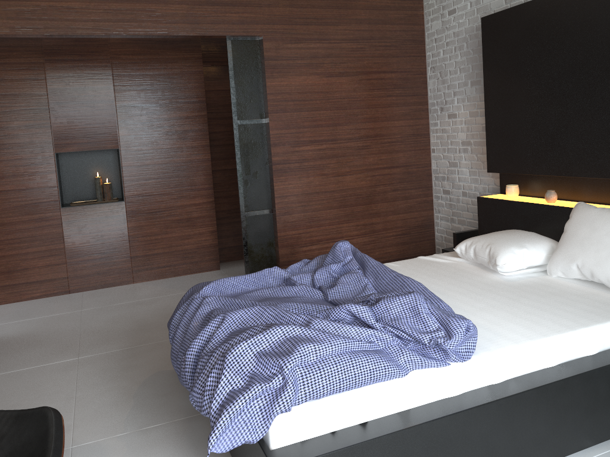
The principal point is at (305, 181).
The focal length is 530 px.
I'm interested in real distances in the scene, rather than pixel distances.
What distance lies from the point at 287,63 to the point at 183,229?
2.03m

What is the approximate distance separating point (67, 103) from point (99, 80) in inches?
13.9

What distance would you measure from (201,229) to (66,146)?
1464 mm

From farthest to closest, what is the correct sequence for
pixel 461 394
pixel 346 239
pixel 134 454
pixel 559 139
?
pixel 346 239 → pixel 559 139 → pixel 134 454 → pixel 461 394

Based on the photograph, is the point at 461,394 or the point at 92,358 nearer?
the point at 461,394

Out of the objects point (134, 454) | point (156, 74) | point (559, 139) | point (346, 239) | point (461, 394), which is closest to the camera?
point (461, 394)

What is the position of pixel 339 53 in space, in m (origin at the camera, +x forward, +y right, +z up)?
(4.38, 0.29, 1.07)

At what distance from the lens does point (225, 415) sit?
1566 millimetres

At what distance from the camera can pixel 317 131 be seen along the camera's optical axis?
4338 millimetres

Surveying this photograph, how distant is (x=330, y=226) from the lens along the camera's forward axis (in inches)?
174

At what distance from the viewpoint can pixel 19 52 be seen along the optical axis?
459 centimetres

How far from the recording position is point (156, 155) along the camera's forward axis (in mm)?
5058

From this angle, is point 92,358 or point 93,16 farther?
point 93,16

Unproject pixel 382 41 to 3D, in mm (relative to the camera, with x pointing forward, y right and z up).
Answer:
(4523, 668, 1202)

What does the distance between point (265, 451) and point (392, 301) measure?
27.7 inches

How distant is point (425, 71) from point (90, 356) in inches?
137

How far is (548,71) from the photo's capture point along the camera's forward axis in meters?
3.25

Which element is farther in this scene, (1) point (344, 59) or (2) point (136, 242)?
(2) point (136, 242)

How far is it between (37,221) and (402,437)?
4.08 meters

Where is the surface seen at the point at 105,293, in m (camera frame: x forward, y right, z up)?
(4.79, -1.82, -1.02)

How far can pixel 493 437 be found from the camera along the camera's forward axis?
1.83 m

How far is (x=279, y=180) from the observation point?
424 centimetres

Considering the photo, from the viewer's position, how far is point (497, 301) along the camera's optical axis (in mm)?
2530
